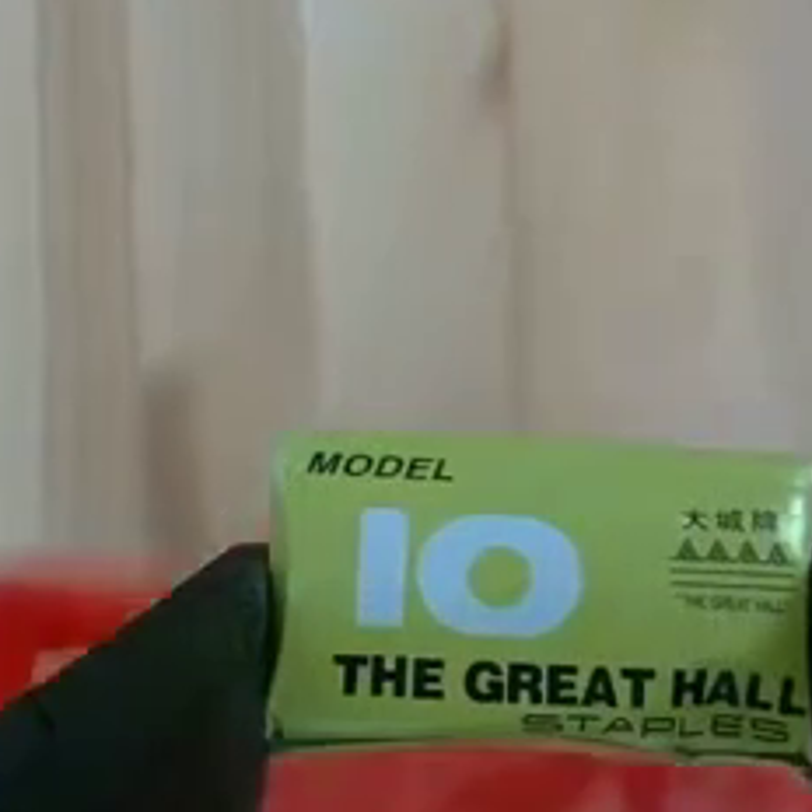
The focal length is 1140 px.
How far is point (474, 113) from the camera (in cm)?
22.7
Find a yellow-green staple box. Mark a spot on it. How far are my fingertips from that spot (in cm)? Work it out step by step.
Where the fingertips would meet: at (552, 607), depth ≈ 10.9 cm
Yellow-green staple box: at (540, 589), depth ≈ 10.0 cm
Ahead = object depth - fingertip depth = 10.0 - 10.9 = -0.9 cm
Right of the fingertips ≈ -0.2 cm
Down from the fingertips ≈ -0.3 cm
Distance = √(ahead² + right² + down²) = √((-0.9)² + (-0.2)² + (-0.3)²) = 1.0 cm
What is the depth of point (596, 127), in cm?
21.7
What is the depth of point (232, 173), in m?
0.246
